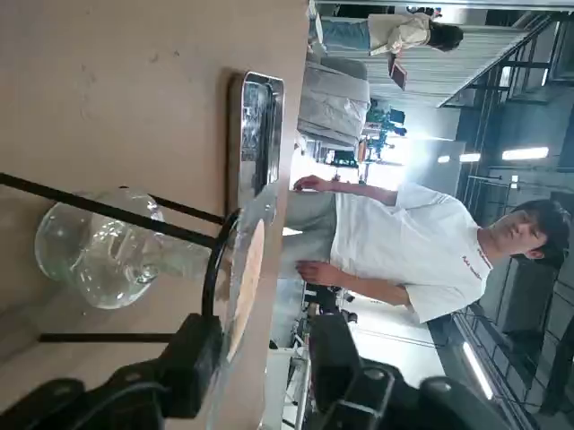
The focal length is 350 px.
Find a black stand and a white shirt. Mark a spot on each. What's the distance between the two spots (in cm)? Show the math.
Black stand: pixel (216, 244), depth ~ 17.0 cm
White shirt: pixel (417, 244), depth ~ 121.0 cm
Offset across the image ~ 48.8 cm
Depth offset = 121.0 - 17.0 = 104.0 cm
Straight-line distance = sqrt(offset across the image**2 + depth offset**2) = sqrt(48.8**2 + 104.0**2) = 114.9 cm
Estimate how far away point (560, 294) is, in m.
3.45
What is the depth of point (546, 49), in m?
3.99
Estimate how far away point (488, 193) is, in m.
5.37
